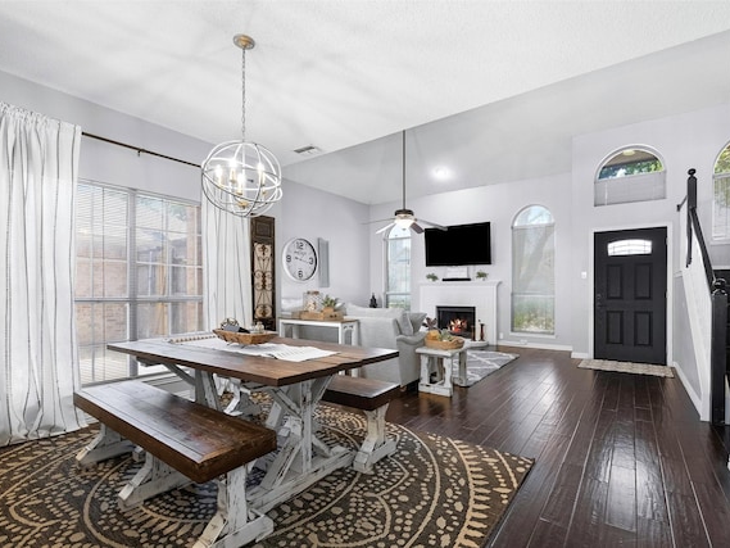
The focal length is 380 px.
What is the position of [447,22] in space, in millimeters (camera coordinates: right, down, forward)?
(512, -1563, 2325)

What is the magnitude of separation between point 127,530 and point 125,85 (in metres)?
3.19

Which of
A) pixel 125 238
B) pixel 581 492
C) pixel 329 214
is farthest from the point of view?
pixel 329 214

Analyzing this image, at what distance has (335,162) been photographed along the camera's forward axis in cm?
689

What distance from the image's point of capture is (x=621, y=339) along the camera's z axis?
17.4 ft

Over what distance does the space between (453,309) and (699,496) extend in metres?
5.48

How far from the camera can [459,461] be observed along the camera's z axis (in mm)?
2428

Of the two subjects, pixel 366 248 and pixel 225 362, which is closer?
pixel 225 362

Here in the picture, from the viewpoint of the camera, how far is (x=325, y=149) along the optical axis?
4418mm

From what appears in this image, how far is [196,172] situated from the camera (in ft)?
14.0

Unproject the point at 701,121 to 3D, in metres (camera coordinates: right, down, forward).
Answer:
(4.38, -1.99, 4.78)

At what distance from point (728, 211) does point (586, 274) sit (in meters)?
1.76

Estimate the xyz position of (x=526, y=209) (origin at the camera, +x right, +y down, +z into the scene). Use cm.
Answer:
(300, -119, 688)

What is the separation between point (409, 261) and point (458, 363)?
3917mm

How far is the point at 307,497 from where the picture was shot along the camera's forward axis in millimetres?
2077

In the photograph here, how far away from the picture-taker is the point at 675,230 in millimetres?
4901

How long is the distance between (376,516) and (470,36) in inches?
114

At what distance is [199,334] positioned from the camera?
11.0 ft

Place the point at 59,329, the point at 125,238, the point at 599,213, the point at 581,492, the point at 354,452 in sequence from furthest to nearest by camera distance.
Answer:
the point at 599,213
the point at 125,238
the point at 59,329
the point at 354,452
the point at 581,492

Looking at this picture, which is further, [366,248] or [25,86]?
[366,248]

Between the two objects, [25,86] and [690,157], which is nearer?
[25,86]

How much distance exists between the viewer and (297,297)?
6876 mm

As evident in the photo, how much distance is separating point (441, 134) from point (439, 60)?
11.1 feet
